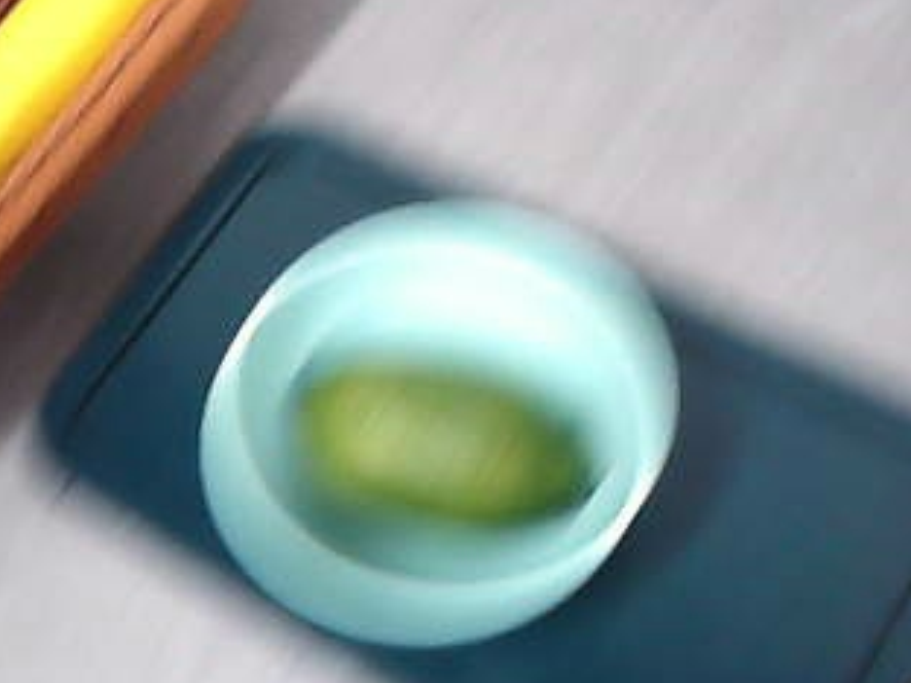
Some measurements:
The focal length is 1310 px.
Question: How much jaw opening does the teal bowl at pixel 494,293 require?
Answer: 11.9 centimeters

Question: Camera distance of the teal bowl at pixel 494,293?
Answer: 38.0 centimeters

